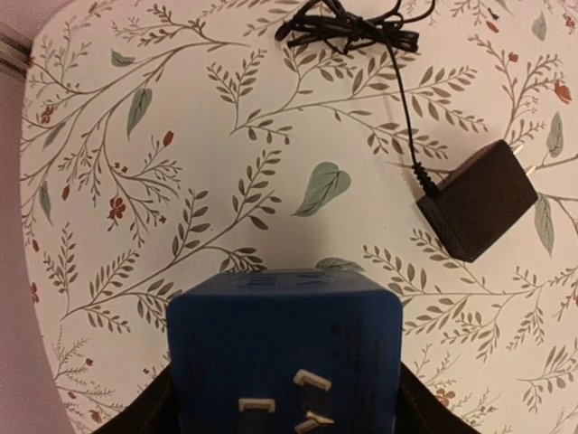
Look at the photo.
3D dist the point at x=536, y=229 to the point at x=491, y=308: 51 millimeters.
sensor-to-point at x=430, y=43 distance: 144 millimeters.
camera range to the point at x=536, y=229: 132 millimeters.
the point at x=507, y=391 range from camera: 129 millimeters.
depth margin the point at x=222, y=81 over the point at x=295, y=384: 91 millimeters.
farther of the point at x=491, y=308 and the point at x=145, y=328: The point at x=145, y=328.
